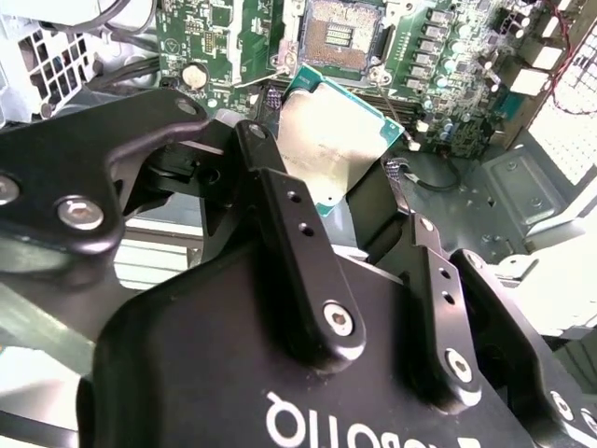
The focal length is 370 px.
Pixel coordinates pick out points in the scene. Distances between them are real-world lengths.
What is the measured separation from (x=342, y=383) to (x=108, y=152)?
2.58 inches

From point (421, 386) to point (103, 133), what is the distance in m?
0.09

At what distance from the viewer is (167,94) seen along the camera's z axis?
107 millimetres

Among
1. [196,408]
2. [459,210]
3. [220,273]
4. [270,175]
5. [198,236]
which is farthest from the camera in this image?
[459,210]

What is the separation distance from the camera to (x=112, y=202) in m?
0.07

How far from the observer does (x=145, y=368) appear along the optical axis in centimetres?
5.3

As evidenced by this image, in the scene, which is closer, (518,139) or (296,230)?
(296,230)

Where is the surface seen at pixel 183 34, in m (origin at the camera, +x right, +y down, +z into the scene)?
(-0.090, -0.150, 0.291)

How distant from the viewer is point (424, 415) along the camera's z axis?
71 mm

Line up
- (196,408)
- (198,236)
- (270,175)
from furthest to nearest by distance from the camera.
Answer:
1. (198,236)
2. (270,175)
3. (196,408)

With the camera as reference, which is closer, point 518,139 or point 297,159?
point 297,159

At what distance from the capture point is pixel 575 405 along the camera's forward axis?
0.09 meters

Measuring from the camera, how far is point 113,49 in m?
0.32

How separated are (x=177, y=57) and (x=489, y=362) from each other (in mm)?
307

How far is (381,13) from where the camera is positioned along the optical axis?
27.3cm

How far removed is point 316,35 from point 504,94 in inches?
6.64

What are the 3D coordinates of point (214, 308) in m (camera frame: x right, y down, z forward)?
(-0.015, 0.015, 0.066)

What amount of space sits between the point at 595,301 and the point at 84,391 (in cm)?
68.2

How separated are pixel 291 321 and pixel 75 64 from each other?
321mm

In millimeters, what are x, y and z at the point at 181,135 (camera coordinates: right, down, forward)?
(-31, -23, 100)

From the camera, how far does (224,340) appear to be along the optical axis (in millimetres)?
62

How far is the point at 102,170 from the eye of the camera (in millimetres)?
73
